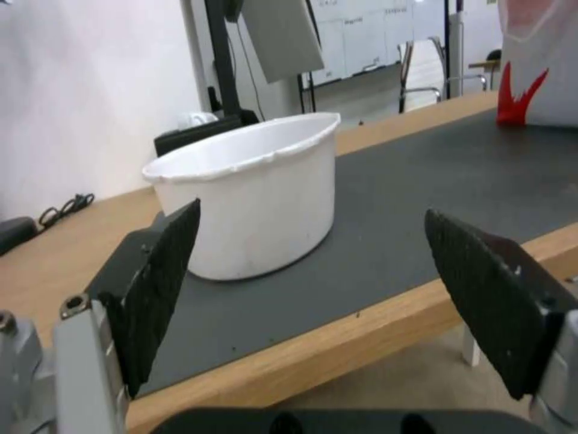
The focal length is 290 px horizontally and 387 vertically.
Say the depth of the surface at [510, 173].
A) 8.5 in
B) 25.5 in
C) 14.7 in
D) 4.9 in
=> C) 14.7 in
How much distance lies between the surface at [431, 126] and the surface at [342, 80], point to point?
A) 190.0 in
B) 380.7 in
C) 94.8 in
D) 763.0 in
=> C) 94.8 in
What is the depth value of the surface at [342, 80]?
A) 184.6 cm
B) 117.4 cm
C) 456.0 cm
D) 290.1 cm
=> D) 290.1 cm
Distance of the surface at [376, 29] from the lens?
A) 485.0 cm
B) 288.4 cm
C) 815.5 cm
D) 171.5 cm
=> B) 288.4 cm
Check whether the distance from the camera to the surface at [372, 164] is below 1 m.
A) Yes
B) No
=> A) Yes
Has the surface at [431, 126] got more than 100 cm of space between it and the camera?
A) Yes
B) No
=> B) No
